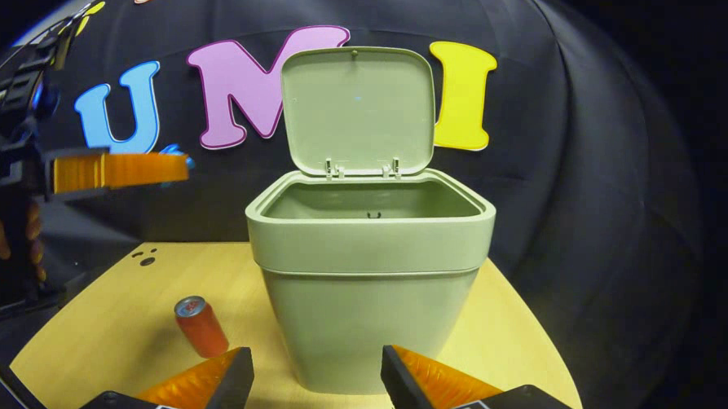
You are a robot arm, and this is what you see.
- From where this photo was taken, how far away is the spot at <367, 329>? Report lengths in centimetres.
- around 19.2 centimetres
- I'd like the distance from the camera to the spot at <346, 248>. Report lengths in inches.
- around 6.3 inches
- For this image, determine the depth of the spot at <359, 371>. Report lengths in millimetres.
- around 224 millimetres
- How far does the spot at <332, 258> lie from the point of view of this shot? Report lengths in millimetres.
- around 164 millimetres
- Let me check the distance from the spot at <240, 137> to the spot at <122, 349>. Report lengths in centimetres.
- around 56.5 centimetres
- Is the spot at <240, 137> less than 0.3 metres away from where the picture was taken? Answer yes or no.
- no
